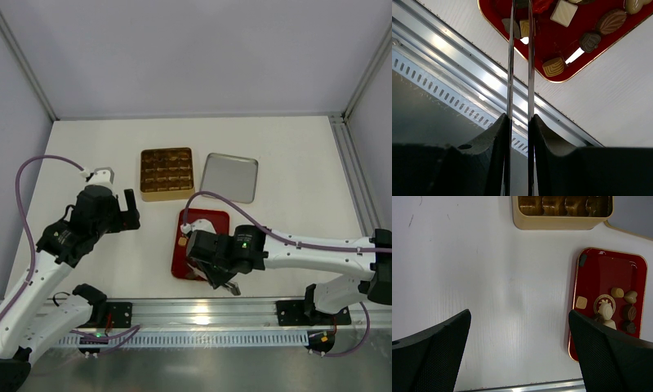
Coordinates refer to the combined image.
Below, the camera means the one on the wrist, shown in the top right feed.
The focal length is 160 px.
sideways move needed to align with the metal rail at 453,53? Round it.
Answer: left: 11 cm
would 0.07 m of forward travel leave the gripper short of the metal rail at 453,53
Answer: yes
